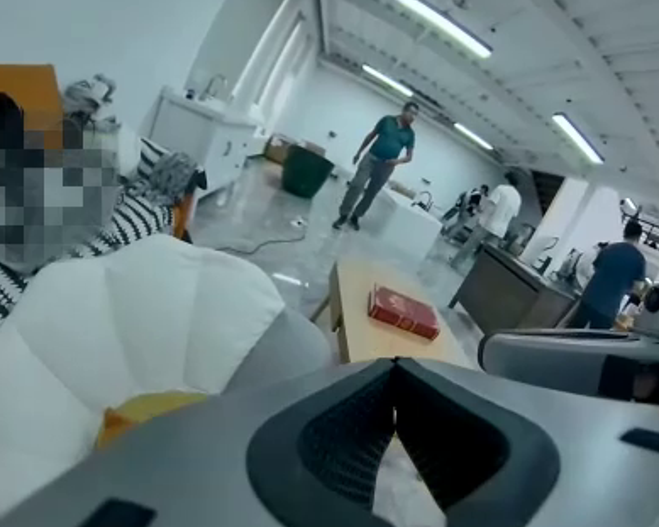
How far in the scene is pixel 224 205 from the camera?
230.5cm

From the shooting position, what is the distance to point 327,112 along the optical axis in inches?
172.98

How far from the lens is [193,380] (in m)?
0.673

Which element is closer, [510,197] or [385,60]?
[510,197]

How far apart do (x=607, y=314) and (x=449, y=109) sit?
13.439 feet

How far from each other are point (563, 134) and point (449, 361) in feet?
14.624

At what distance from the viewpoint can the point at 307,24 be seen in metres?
3.259

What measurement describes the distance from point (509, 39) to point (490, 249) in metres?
2.383

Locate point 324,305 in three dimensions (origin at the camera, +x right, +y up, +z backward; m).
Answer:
(-0.030, -0.229, -1.412)

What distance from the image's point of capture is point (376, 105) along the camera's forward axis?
13.493 ft

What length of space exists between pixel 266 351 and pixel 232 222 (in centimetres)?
163.0

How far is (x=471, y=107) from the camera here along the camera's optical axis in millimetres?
3674

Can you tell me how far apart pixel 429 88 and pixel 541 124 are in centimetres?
211.1

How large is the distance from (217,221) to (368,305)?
1.554m

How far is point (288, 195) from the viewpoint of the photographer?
3.368 meters

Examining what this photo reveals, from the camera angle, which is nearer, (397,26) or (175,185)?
(175,185)

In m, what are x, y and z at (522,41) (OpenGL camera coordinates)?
(1.891, 2.322, -1.551)

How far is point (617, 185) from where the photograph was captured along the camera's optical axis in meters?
2.248

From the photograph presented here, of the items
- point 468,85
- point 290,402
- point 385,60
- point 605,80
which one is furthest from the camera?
point 385,60

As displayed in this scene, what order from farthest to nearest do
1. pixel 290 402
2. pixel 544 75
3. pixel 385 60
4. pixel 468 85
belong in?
pixel 385 60, pixel 468 85, pixel 544 75, pixel 290 402

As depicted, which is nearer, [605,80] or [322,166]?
[605,80]

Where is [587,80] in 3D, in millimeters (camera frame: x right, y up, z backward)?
(2602, 1900, -1373)

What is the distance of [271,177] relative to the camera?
12.463 ft
